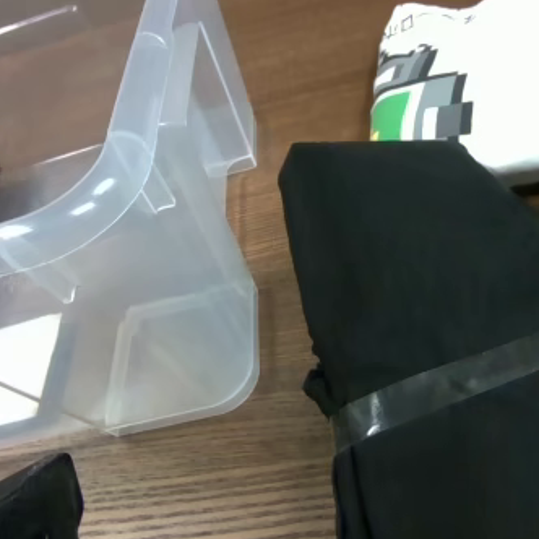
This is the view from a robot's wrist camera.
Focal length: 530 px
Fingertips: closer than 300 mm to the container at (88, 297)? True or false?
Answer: True.
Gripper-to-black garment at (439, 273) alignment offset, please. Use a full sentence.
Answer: 31 mm to the right and 0 mm up should do it.
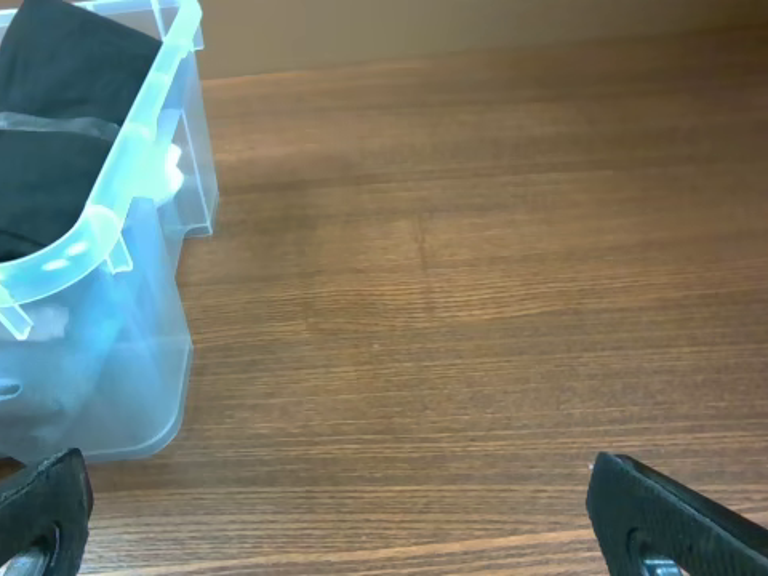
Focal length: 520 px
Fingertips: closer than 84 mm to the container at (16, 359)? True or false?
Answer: False.
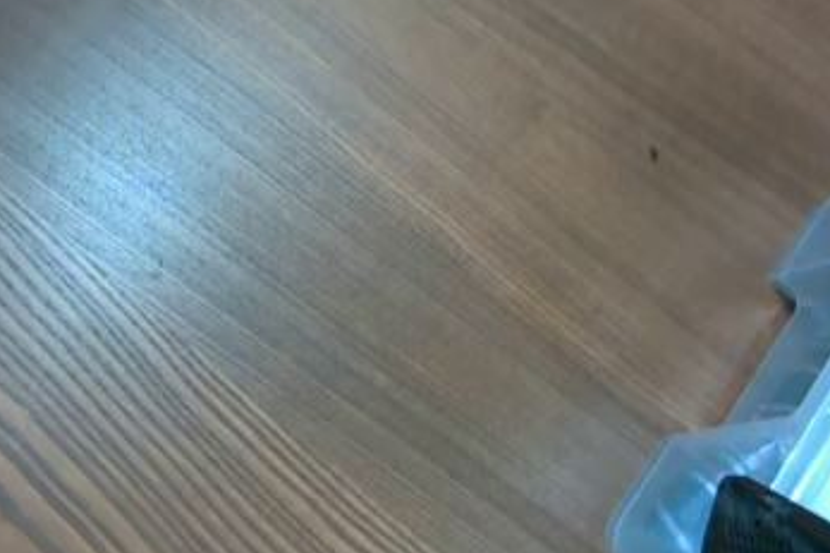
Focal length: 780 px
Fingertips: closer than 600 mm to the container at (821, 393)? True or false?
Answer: True.
